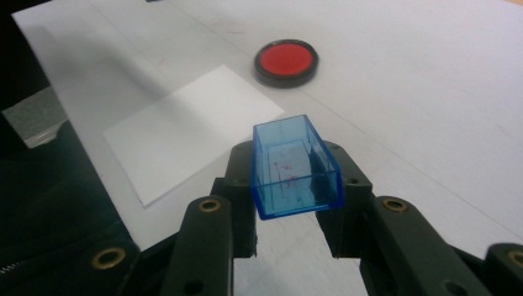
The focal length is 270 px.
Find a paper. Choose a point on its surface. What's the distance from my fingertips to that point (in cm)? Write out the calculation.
Where the fingertips would meet: pixel (282, 163), depth ≈ 11.2 cm
Paper: pixel (185, 133), depth ≈ 25.3 cm
Ahead = object depth - fingertip depth = 25.3 - 11.2 = 14.1 cm
Right of the fingertips ≈ -8.0 cm
Down from the fingertips ≈ -1.9 cm
Total distance = √(ahead² + right² + down²) = √(14.1² + (-8.0)² + (-1.9)²) = 16.3 cm
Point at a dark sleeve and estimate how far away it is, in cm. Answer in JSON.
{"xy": [56, 185], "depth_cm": 25.3}
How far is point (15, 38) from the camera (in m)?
0.969
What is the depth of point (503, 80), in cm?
25.9
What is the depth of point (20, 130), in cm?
111.6
